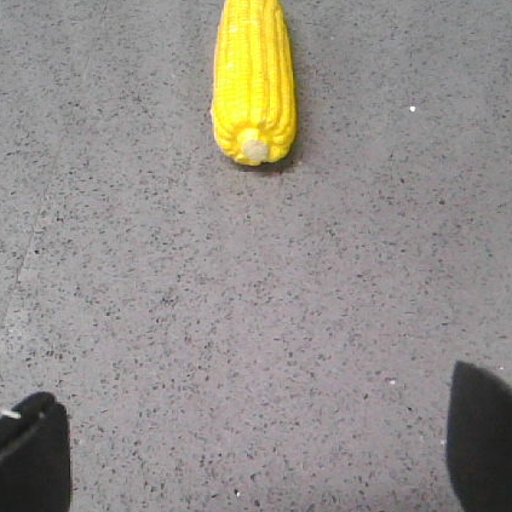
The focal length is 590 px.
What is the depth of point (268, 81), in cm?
35.0
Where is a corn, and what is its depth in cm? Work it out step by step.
Location: (252, 107)
Endpoints: (214, 78), (293, 78)
Apparent span = 293 − 214 = 79 px
True span ≈ 4.8 cm
Distance from the camera = focal length × true span / apparent span = 590 × 4.8 / 79 = 35.8 cm
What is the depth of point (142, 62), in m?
0.431
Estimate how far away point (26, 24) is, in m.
0.459
